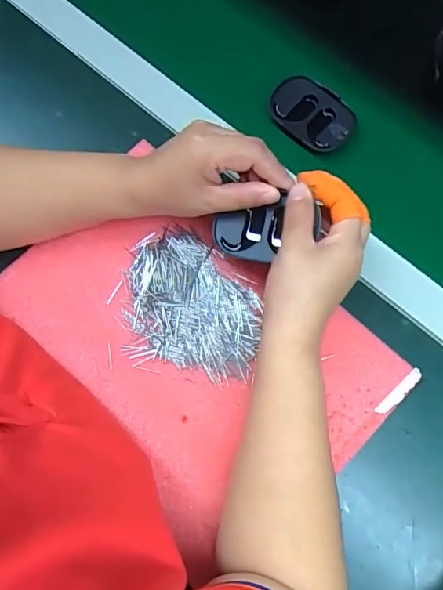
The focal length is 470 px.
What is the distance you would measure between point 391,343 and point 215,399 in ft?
0.549

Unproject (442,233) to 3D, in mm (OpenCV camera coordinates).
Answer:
(207, -55, 443)

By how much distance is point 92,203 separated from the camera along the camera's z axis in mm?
409

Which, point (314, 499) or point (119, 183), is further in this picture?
point (119, 183)

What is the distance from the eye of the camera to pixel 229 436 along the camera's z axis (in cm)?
39.7

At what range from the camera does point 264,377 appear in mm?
346

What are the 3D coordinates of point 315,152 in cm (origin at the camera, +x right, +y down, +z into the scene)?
(9.3, -13.9, 47.9)

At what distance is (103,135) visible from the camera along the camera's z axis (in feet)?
1.644

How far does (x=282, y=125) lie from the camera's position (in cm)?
48.6

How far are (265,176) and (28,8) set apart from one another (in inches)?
14.82

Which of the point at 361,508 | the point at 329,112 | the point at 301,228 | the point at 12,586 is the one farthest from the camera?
the point at 329,112

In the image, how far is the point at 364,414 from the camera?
398mm

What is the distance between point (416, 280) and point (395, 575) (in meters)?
0.258

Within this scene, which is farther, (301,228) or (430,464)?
(430,464)

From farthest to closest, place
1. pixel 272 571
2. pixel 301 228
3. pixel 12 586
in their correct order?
pixel 301 228 → pixel 272 571 → pixel 12 586

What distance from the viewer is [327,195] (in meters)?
0.364

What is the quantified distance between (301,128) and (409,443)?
1.053 ft

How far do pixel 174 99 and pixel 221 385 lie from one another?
0.298 m

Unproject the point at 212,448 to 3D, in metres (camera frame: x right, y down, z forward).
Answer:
(-0.008, 0.135, 0.393)

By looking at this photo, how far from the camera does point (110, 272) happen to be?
0.441 m

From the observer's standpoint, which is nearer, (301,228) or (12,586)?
(12,586)

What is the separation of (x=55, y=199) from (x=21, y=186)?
0.029m

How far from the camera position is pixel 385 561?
37.3 centimetres
